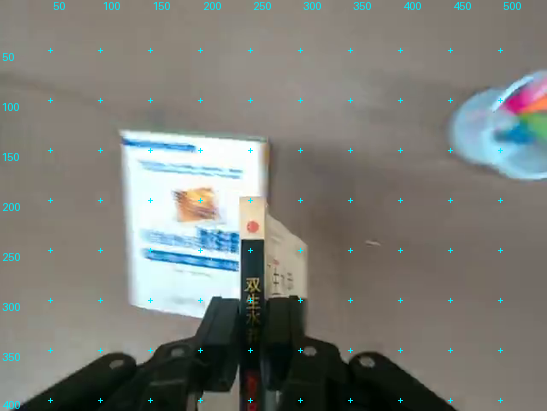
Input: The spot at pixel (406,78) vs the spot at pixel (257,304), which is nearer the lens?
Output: the spot at pixel (257,304)
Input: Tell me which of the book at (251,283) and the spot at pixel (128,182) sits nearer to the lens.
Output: the book at (251,283)
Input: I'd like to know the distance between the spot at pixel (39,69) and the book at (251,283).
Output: approx. 0.490 m
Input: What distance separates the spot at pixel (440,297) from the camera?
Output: approx. 0.432 m
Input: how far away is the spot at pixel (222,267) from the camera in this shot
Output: approx. 0.420 m
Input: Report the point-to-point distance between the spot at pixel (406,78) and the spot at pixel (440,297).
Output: approx. 0.279 m
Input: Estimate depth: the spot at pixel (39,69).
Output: approx. 0.443 m
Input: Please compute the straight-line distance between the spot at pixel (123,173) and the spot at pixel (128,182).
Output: approx. 0.058 m
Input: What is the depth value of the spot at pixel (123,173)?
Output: approx. 0.462 m
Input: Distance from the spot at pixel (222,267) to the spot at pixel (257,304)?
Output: approx. 0.297 m
